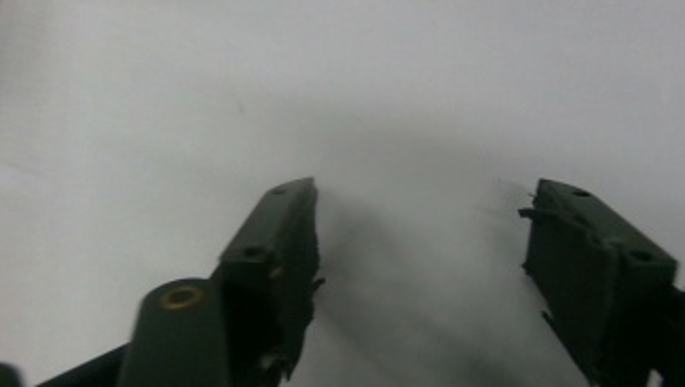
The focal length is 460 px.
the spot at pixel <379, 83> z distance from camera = 152 mm
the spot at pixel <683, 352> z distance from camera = 61 mm
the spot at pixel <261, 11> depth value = 163 mm
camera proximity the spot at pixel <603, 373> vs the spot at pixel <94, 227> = The spot at pixel <603, 373>
